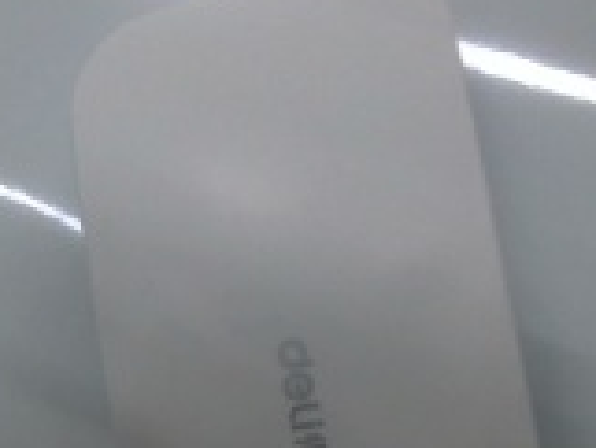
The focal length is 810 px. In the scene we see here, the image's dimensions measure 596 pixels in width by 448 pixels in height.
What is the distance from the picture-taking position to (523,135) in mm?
141

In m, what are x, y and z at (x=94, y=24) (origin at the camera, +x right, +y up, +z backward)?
(-0.040, 0.038, -0.154)

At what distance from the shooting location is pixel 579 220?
0.454ft

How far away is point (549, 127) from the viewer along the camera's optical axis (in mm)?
140

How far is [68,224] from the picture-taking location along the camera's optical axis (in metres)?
0.152

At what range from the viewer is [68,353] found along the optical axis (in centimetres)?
15.0

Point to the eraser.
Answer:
(327, 301)

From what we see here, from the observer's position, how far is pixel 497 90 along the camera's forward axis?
0.466 feet

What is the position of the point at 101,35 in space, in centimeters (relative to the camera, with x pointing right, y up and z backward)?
(-3.8, 3.6, -15.4)

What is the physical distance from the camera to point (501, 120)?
5.57 inches

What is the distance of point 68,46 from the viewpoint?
155 mm
